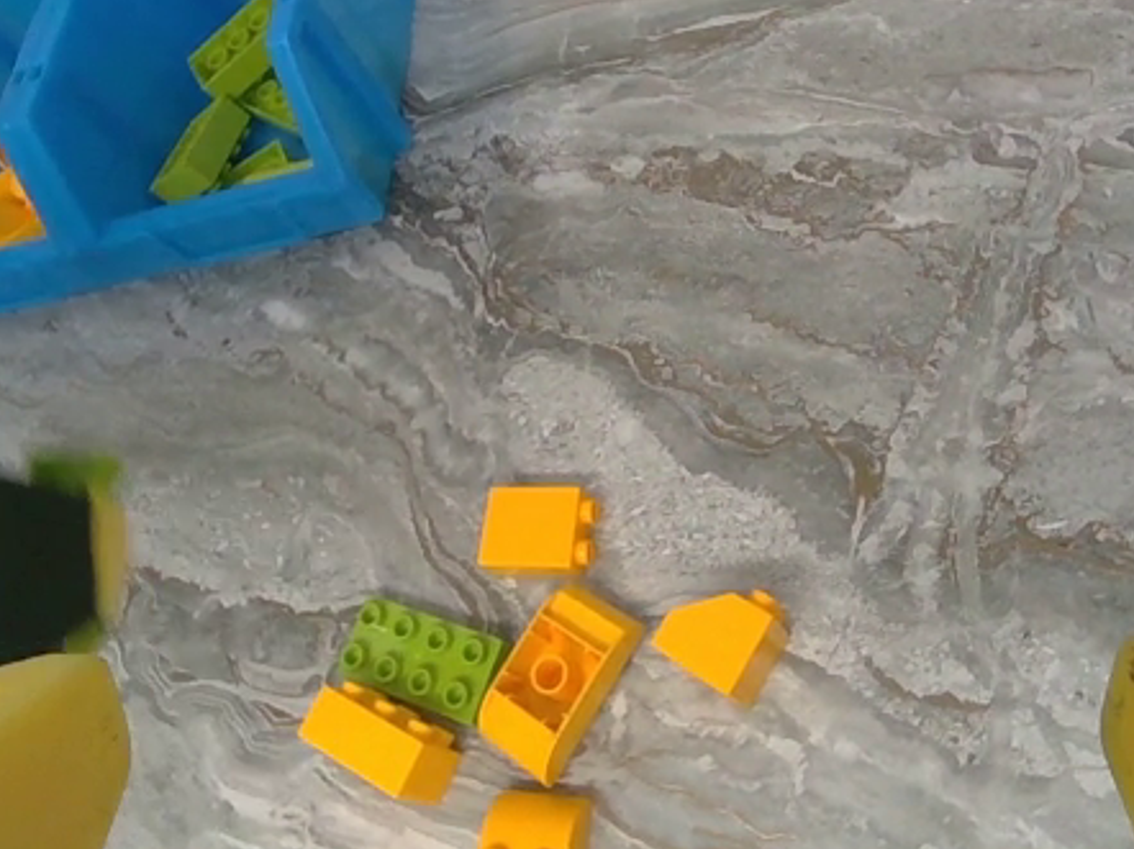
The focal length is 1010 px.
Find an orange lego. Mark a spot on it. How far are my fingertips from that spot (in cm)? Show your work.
Where the fingertips would meet: at (615, 693), depth ≈ 9.3 cm
Orange lego: at (552, 686), depth ≈ 35.1 cm
Forward = object depth − fingertip depth = 35.1 − 9.3 = 25.8 cm
Right of the fingertips ≈ -1.9 cm
Down from the fingertips ≈ 9.5 cm
Distance = √(forward² + right² + down²) = √(25.8² + (-1.9)² + 9.5²) = 27.6 cm
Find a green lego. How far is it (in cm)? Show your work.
Position in the image: (414, 657)
Edges: (405, 700), (436, 618)
Size in pixels = √((436 − 405)² + (700 − 618)²) = 88 px
Real size ≈ 3.1 cm
Depth = focal length × real size ÷ size in pixels = 1010 × 3.1 ÷ 88 = 35.6 cm
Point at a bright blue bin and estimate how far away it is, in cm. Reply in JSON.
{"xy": [39, 19], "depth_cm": 50.2}
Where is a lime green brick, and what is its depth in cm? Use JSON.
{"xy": [203, 152], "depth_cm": 52.8}
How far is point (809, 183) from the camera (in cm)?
43.6
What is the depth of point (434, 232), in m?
0.496
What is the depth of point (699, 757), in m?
0.336
